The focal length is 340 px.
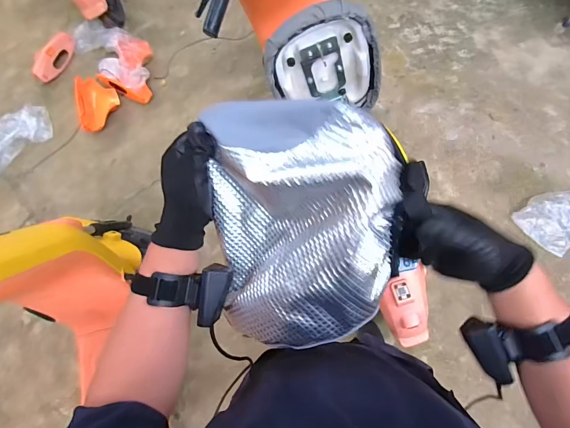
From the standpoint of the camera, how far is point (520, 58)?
188.2 cm

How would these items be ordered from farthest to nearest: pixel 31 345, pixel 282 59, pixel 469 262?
pixel 31 345 > pixel 282 59 > pixel 469 262

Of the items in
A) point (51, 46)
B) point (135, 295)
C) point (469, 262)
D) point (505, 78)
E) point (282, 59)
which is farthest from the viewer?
point (51, 46)

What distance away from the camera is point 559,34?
188.4cm

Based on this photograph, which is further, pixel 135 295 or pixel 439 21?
pixel 439 21

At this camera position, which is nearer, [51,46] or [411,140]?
[411,140]

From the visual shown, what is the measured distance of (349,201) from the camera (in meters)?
0.294

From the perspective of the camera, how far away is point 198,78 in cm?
192.7

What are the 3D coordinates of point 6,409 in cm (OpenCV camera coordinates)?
(-109.9, 77.5, 140.0)

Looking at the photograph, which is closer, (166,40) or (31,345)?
(31,345)

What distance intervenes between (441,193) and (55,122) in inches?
80.72

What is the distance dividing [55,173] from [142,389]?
1740mm

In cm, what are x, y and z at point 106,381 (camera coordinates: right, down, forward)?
(-17.6, 16.6, 34.6)

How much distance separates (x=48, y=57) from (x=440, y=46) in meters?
2.188

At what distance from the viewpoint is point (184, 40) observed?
2142 millimetres

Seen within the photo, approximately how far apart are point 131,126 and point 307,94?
1261mm

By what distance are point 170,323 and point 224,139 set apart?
0.214 m

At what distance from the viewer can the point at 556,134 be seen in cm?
159.6

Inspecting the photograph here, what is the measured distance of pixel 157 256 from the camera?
39.1cm

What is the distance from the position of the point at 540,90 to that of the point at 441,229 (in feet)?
6.694

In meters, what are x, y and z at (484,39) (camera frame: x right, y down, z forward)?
(1.194, -1.041, 1.972)

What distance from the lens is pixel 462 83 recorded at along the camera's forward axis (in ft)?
6.086

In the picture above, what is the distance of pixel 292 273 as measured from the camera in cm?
34.1
